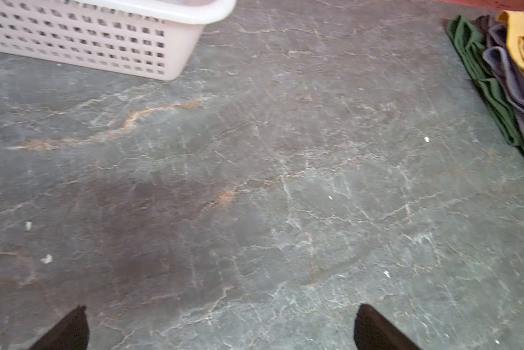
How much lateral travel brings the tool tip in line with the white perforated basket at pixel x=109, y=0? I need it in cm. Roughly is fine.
Left: 7 cm.
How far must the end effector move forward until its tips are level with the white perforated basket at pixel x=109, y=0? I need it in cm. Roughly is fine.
13 cm.
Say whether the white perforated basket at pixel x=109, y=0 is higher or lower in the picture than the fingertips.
Higher.
